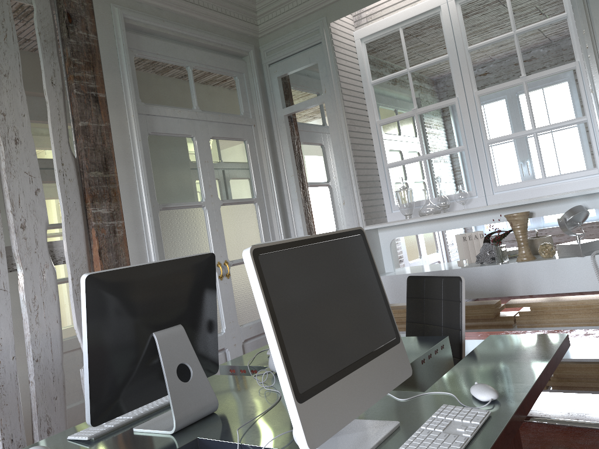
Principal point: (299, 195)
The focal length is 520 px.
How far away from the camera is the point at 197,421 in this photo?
152 centimetres

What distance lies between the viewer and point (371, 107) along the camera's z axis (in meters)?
3.86

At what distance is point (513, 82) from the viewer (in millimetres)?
3262

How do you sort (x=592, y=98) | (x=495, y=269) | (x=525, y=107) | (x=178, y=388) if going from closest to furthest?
(x=178, y=388) → (x=592, y=98) → (x=495, y=269) → (x=525, y=107)

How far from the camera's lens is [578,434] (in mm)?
2614

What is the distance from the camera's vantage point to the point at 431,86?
360 centimetres

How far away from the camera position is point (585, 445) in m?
2.48

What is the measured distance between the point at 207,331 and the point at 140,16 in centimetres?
216

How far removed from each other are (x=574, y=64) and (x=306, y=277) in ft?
8.71

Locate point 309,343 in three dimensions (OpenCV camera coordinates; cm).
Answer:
(2, 32, 111)

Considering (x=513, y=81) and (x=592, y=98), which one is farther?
(x=513, y=81)

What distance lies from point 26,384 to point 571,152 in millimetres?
3911

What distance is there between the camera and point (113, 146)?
2825 millimetres

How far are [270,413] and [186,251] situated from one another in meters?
1.82

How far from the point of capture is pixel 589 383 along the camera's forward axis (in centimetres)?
277

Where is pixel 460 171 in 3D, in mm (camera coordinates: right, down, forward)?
(1091, -166, 3506)

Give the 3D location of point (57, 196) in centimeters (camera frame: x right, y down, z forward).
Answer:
(-236, 1, 504)

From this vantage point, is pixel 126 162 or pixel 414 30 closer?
pixel 126 162

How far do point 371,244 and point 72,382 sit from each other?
8.32 feet

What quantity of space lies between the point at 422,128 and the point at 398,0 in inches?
37.3

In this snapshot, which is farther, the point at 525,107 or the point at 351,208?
the point at 351,208

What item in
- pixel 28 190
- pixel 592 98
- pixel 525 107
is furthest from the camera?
pixel 525 107

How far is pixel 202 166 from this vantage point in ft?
11.1
